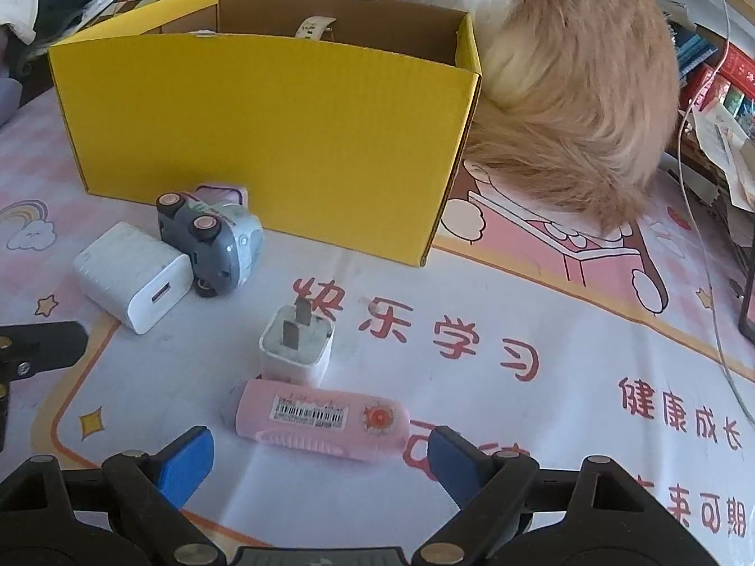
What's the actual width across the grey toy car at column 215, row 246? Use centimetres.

Best guess: 3.7 centimetres.

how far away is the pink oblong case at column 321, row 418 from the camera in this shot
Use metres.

The depth is 0.156 metres.

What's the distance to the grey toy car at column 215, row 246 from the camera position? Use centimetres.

Around 18.2 centimetres.

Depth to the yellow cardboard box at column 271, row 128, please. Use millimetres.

Roughly 182 millimetres.

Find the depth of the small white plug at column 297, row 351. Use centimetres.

Looks like 16.2 centimetres.

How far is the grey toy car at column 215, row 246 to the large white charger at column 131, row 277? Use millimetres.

Around 42 millimetres, point to point.

